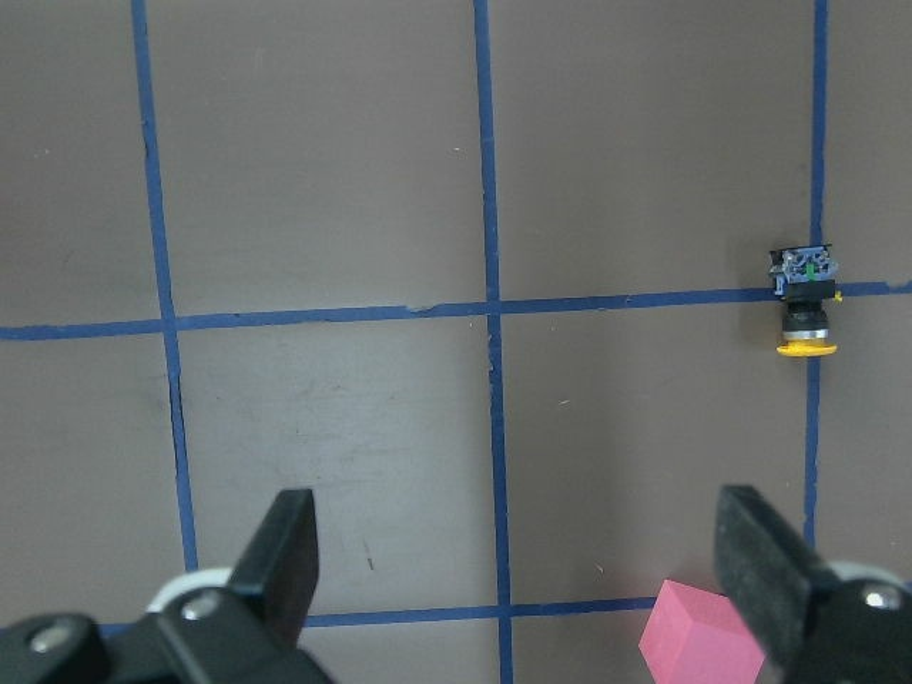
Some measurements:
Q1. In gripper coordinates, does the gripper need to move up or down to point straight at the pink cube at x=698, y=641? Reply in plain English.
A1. To aim directly at the pink cube at x=698, y=641, the end effector must shift, in its own frame, down.

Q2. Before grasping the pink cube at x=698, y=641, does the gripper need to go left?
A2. No.

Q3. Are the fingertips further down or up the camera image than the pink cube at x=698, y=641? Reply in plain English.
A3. The fingertips are further up in the camera image.

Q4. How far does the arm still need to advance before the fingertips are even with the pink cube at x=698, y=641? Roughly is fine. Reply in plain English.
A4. The remaining forward travel before the fingers are even with the pink cube at x=698, y=641 is 26 cm.

